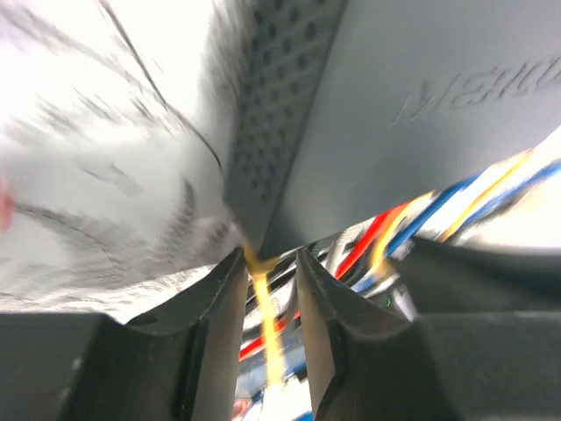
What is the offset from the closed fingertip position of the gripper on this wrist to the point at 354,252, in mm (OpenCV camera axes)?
(51, 5, 60)

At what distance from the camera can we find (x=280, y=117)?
2.97 inches

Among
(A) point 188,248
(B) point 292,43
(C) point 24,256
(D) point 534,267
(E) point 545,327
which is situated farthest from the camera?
(D) point 534,267

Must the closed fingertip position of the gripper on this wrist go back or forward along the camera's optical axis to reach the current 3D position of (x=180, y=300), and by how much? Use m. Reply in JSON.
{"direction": "back", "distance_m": 0.062}

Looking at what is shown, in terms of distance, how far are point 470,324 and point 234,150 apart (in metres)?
0.07

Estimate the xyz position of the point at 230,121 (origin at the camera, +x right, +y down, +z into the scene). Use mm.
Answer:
(-11, -23, 87)

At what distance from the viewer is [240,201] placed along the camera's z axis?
0.342 feet

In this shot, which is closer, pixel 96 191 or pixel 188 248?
pixel 96 191

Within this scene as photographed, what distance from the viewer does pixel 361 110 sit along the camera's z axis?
0.249 ft

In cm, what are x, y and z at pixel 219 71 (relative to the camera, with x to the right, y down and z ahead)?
(-1.2, -3.1, 7.4)

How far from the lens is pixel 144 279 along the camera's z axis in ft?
0.42

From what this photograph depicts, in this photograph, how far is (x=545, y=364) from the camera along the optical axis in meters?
0.03

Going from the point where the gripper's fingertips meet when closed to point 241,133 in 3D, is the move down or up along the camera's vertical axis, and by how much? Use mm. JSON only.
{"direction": "up", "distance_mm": 39}

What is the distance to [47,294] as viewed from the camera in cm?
10.5

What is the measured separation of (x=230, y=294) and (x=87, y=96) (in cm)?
6.0

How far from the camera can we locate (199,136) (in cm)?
8.6

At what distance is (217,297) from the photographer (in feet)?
0.29

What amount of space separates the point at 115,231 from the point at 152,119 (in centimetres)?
3.9

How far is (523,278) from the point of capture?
0.680 ft

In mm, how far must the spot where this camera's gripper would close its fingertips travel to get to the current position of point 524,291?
166

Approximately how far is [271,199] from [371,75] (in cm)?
3.9

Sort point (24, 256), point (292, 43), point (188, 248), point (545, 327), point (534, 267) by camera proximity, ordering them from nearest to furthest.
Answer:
point (545, 327)
point (292, 43)
point (24, 256)
point (188, 248)
point (534, 267)

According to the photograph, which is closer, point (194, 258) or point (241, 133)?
point (241, 133)

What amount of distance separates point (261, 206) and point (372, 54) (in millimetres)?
48

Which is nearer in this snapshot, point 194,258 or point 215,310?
point 215,310

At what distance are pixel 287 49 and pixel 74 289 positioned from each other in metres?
0.10

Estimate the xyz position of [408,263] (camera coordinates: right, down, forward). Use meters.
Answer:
(0.089, 0.033, 0.224)
